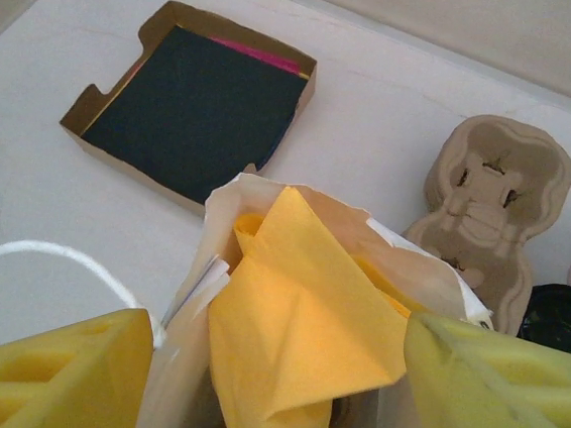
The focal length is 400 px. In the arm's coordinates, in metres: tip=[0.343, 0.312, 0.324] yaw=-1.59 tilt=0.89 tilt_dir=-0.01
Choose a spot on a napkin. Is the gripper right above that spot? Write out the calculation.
Napkin: at (307, 334)
Spot straight below the gripper: (280, 345)
Error right in the image ≈ 0.011 m
Error up in the image ≈ 0.004 m
Image right, in the arm's axes = (cos(yaw), sin(yaw)) = (cos(-1.59), sin(-1.59)) = (-0.019, -1.000)
Image up, in the arm's axes = (-sin(yaw), cos(yaw)) = (1.000, -0.019)
Move = error right × image right + error up × image up = 0.011 × (-0.019, -1.000) + 0.004 × (1.000, -0.019) = (0.004, -0.011) m
Target = tip + move = (0.343, 0.312) + (0.004, -0.011) = (0.347, 0.301) m
Distance to move = √(0.004² + (-0.011)²) = 0.012 m
Lined up (within 0.02 m)? 0.012 < 0.02, so yes
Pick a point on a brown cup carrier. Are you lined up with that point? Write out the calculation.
Brown cup carrier: at (499, 180)
Spot straight below the gripper: (280, 345)
Error right in the image ≈ 0.216 m
Error up in the image ≈ 0.161 m
Image right, in the arm's axes = (cos(yaw), sin(yaw)) = (cos(-1.59), sin(-1.59)) = (-0.019, -1.000)
Image up, in the arm's axes = (-sin(yaw), cos(yaw)) = (1.000, -0.019)
Move = error right × image right + error up × image up = 0.216 × (-0.019, -1.000) + 0.161 × (1.000, -0.019) = (0.157, -0.219) m
Target = tip + move = (0.343, 0.312) + (0.157, -0.219) = (0.500, 0.093) m
Distance to move = √(0.157² + (-0.219)²) = 0.269 m
Lined up (within 0.02 m)? 0.269 ≥ 0.02, so no
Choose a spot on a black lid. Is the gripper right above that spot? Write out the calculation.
Black lid: at (562, 314)
Spot straight below the gripper: (280, 345)
Error right in the image ≈ 0.256 m
Error up in the image ≈ 0.036 m
Image right, in the arm's axes = (cos(yaw), sin(yaw)) = (cos(-1.59), sin(-1.59)) = (-0.019, -1.000)
Image up, in the arm's axes = (-sin(yaw), cos(yaw)) = (1.000, -0.019)
Move = error right × image right + error up × image up = 0.256 × (-0.019, -1.000) + 0.036 × (1.000, -0.019) = (0.031, -0.257) m
Target = tip + move = (0.343, 0.312) + (0.031, -0.257) = (0.374, 0.055) m
Distance to move = √(0.031² + (-0.257)²) = 0.259 m
Lined up (within 0.02 m)? 0.259 ≥ 0.02, so no
